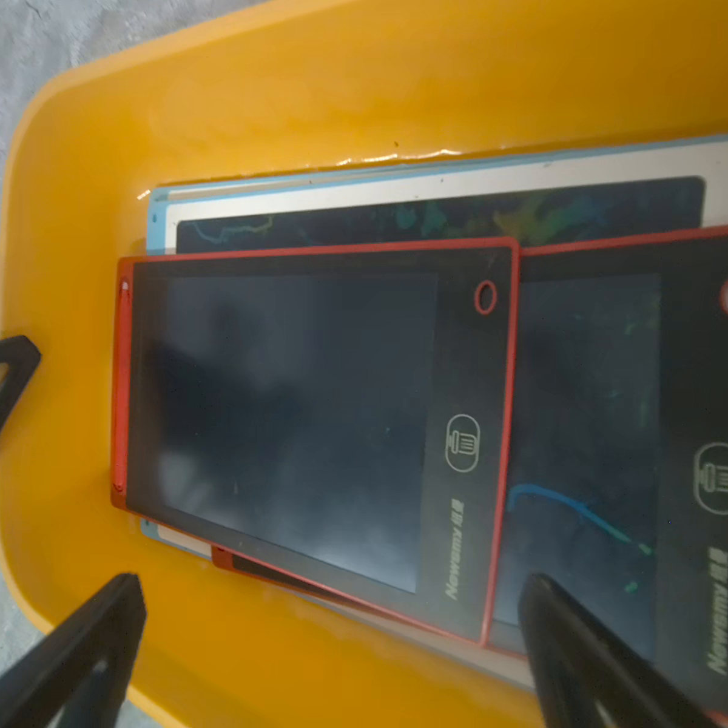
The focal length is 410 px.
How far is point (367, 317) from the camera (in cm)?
16.7
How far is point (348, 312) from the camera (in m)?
0.171
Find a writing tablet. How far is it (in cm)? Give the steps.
Pixel: (314, 429)
Opposite edges: (299, 587), (321, 248)
Apparent size = √((321 - 299)² + (587 - 248)²) = 340 px
Actual size ≈ 14.3 cm
Depth = focal length · actual size / apparent size = 410 · 14.3 / 340 = 17.2 cm
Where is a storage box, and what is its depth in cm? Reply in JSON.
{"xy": [347, 95], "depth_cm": 15.3}
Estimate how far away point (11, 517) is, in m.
0.222
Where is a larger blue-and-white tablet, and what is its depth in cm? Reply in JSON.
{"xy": [441, 201], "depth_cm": 15.8}
